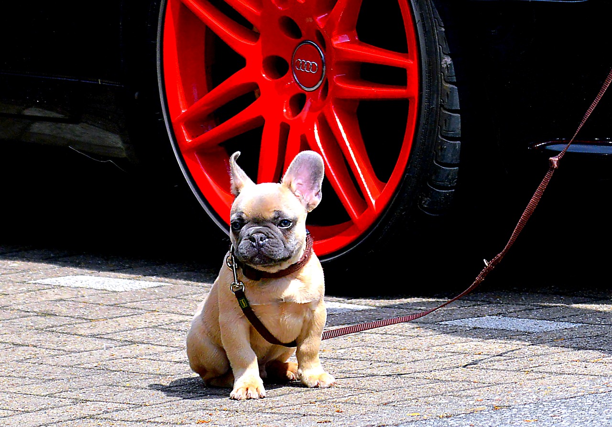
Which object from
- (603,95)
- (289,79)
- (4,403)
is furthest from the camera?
(289,79)

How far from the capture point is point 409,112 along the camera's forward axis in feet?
25.8

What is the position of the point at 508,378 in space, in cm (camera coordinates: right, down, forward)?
(55, 45, 606)

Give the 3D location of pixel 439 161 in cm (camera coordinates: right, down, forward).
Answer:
(46, -18, 770)

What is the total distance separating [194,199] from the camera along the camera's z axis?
30.1 feet

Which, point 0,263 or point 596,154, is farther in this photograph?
point 0,263

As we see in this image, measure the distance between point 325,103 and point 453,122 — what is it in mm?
797

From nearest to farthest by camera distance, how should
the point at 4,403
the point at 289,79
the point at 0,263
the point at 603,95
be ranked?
the point at 4,403, the point at 603,95, the point at 289,79, the point at 0,263

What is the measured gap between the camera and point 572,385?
5.82m

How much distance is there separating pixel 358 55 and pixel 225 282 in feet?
7.05

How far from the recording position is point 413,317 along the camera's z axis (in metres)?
6.95

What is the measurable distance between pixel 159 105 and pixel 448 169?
192 centimetres

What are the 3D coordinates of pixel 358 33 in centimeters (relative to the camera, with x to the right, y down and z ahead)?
(21, -71, 883)

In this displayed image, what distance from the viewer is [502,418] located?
5.22m

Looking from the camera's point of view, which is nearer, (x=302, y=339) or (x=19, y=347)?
(x=302, y=339)

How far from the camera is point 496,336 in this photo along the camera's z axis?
23.3 ft

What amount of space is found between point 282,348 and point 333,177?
212 cm

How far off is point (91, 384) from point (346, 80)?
2.26m

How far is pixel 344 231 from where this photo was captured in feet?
27.5

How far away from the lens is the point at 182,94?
9281 millimetres

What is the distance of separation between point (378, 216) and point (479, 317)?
603 mm

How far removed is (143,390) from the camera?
6.19 m

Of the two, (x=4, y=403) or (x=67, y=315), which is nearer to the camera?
(x=4, y=403)
